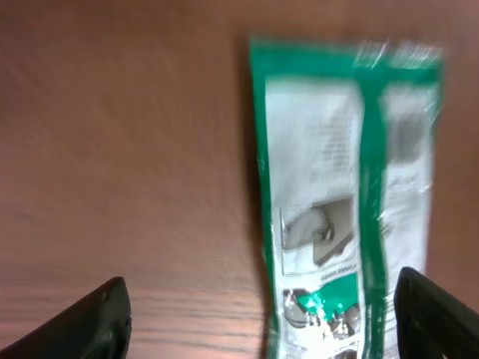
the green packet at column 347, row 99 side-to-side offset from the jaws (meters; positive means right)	+0.05
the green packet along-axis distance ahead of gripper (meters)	0.11
